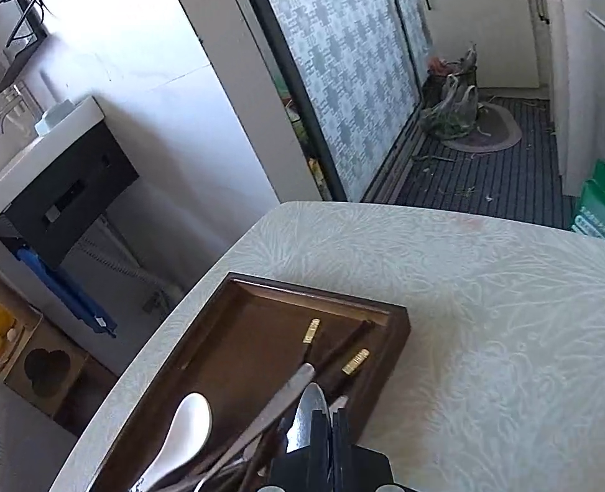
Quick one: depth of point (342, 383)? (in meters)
0.250m
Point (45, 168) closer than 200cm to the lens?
yes
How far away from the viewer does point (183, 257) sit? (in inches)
45.7in
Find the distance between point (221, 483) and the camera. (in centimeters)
21.8cm
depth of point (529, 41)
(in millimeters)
1458mm
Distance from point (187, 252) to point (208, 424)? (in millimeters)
934mm
